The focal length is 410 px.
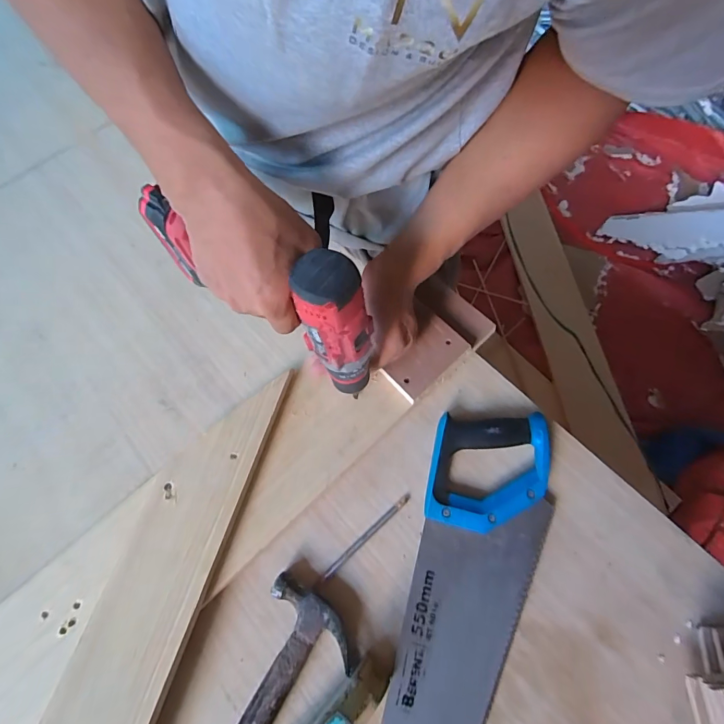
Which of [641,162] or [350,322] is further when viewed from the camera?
[641,162]

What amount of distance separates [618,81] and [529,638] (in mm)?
480

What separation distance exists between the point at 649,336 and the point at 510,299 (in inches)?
18.36

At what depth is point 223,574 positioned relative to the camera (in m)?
0.433

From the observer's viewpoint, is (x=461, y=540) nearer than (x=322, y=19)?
No

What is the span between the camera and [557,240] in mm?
1515

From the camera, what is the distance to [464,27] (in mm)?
189

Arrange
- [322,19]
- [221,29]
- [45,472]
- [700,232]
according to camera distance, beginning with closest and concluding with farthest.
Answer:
[322,19], [221,29], [45,472], [700,232]

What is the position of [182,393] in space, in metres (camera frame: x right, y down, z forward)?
(-0.236, 0.042, 0.537)

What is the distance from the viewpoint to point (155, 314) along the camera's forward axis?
59.0 centimetres

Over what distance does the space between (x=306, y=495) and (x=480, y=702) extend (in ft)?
0.850

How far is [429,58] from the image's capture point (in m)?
0.209

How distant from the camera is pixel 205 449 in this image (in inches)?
18.56

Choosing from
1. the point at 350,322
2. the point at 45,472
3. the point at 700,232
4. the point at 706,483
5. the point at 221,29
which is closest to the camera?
the point at 221,29

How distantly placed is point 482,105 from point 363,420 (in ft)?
1.114

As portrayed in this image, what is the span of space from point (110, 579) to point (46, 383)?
0.970ft

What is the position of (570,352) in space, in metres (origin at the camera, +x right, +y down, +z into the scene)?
(0.659, -0.029, 1.285)

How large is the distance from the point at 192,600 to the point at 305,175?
1.405 feet

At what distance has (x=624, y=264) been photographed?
1.470 metres

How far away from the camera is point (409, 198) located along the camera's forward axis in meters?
0.454

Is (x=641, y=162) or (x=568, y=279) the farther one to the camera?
(x=641, y=162)

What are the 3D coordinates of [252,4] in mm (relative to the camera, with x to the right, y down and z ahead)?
(-54, -176, 201)

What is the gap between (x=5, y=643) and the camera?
413 mm
